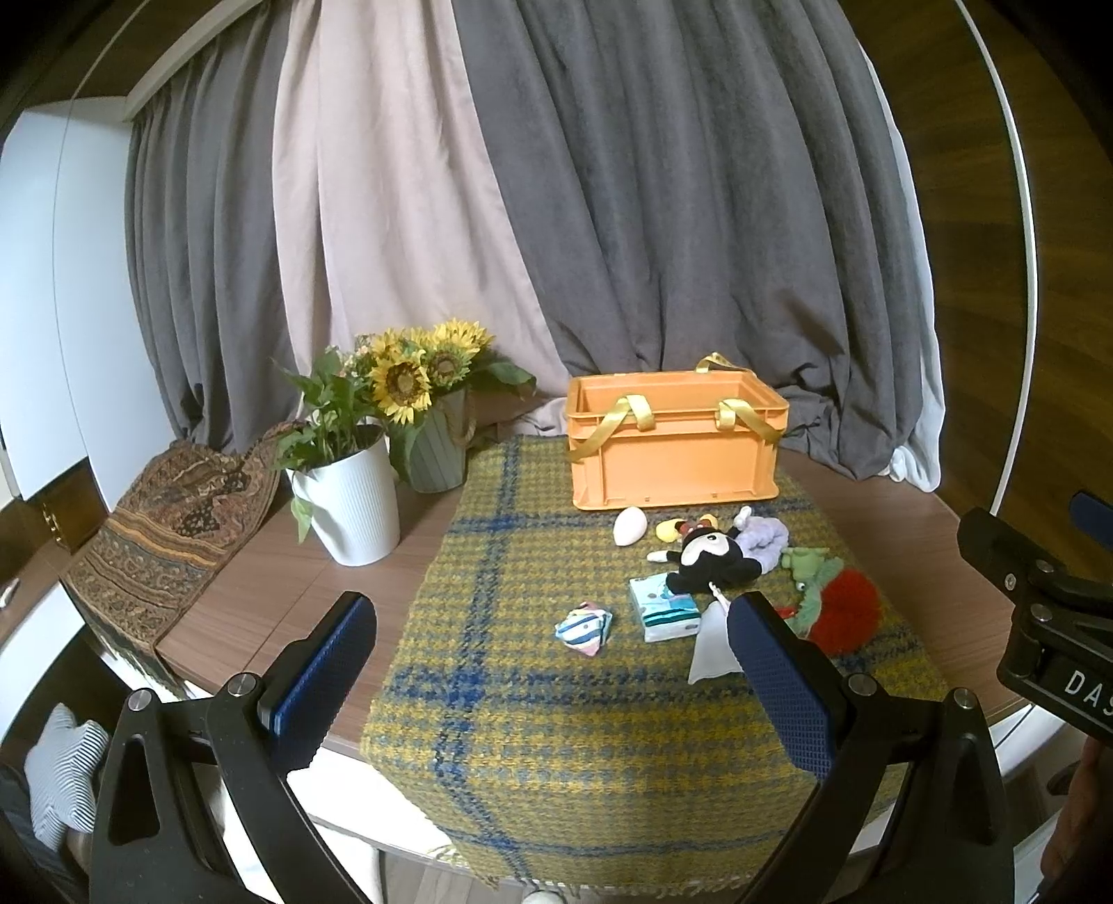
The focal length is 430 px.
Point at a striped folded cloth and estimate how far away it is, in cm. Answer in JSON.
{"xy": [585, 626], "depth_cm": 35.7}
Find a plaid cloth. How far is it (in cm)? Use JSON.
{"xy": [557, 710], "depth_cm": 30.9}
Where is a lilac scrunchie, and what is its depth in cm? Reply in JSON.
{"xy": [762, 539], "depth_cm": 41.3}
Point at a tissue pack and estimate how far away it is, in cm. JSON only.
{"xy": [661, 609], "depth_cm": 36.0}
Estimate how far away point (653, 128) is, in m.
0.508
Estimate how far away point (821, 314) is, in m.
0.542
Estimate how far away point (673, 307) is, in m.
0.645
